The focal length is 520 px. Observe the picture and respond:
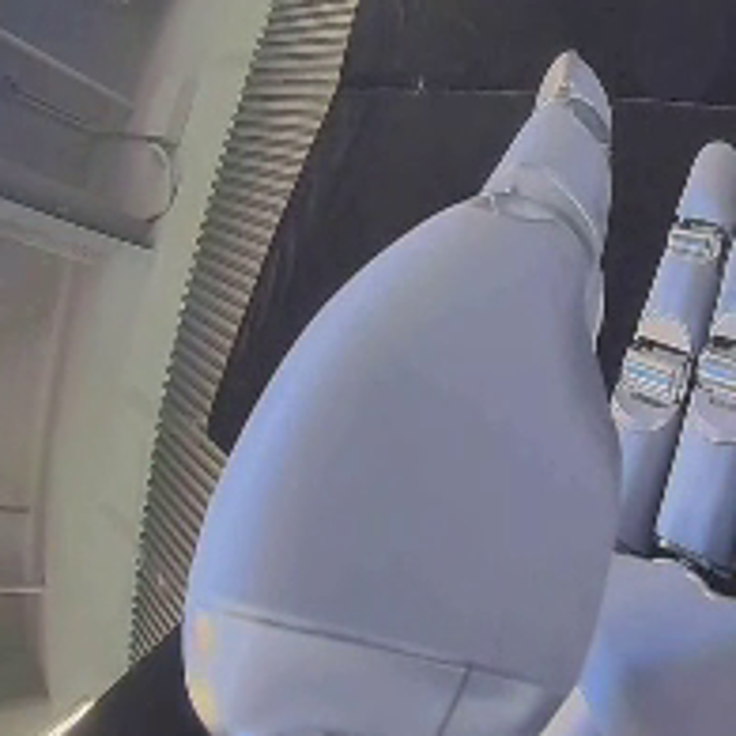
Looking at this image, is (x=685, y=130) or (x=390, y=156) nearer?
(x=685, y=130)

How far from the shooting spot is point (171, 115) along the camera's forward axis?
176.9 centimetres

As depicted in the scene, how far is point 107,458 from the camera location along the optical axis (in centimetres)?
182.6

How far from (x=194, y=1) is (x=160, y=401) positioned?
116.0cm

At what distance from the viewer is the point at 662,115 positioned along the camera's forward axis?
0.646m

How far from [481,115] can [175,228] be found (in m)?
1.192

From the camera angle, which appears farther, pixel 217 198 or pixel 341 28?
pixel 217 198

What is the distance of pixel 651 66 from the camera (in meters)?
0.659

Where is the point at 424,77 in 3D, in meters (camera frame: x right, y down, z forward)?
(0.100, -0.486, 1.009)

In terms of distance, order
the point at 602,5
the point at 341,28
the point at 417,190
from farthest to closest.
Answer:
the point at 341,28 > the point at 417,190 > the point at 602,5

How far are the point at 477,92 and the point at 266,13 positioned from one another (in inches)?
44.66

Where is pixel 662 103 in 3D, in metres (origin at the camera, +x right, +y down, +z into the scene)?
(0.438, -0.323, 0.645)

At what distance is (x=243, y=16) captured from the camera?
1716mm

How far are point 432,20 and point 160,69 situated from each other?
1241mm

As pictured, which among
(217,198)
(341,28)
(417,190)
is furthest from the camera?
(217,198)

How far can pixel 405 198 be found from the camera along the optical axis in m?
1.004

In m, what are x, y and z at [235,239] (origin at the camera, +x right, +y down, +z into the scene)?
(-0.393, -0.285, 1.505)

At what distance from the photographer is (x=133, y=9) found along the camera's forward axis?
1.809 meters

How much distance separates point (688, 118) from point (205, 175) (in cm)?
149.0

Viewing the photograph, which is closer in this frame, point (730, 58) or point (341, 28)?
point (730, 58)

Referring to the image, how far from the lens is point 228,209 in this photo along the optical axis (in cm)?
156.2

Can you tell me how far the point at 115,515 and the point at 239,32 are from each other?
1401mm

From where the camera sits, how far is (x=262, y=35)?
163.2 cm
